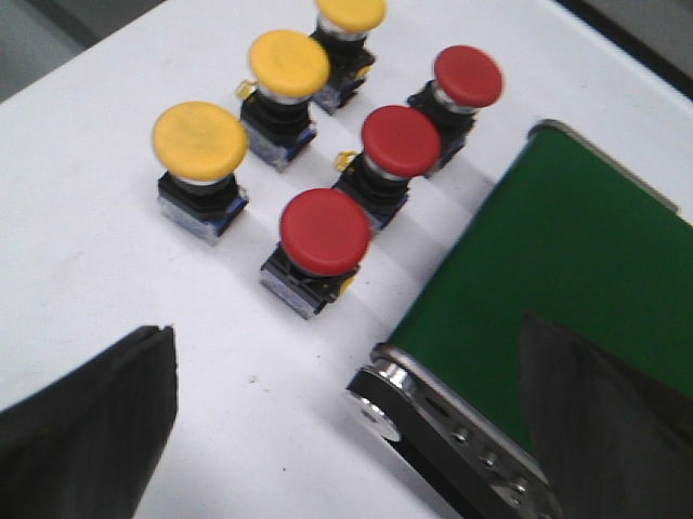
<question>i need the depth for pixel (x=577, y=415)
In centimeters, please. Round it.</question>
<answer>10 centimetres</answer>
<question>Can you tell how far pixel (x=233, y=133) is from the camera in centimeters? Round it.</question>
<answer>23 centimetres</answer>
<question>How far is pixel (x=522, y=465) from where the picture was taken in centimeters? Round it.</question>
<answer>20 centimetres</answer>
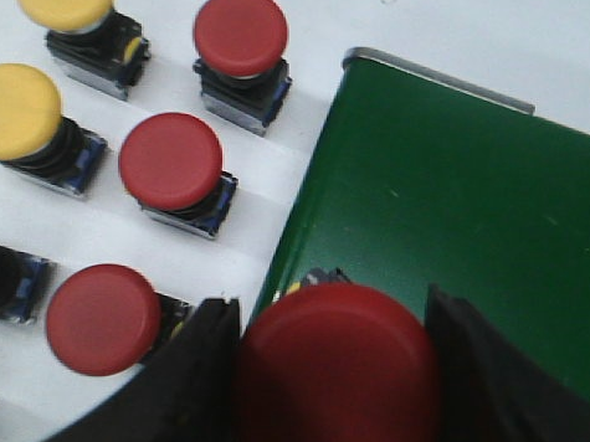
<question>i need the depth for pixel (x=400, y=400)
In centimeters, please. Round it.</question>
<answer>10 centimetres</answer>
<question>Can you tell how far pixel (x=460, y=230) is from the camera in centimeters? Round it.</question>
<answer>24 centimetres</answer>
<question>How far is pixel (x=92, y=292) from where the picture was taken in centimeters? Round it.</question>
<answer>22 centimetres</answer>
